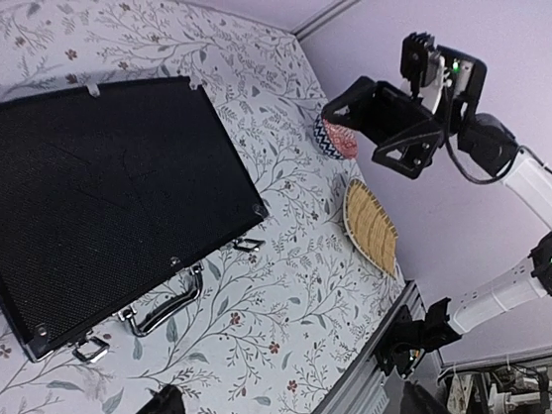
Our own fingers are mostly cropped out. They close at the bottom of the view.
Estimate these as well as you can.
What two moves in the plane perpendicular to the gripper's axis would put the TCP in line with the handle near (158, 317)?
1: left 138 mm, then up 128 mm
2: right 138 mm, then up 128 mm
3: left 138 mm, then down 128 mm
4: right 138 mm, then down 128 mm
3: left 138 mm, then down 128 mm
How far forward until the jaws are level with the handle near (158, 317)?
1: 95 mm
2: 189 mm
2: 189 mm
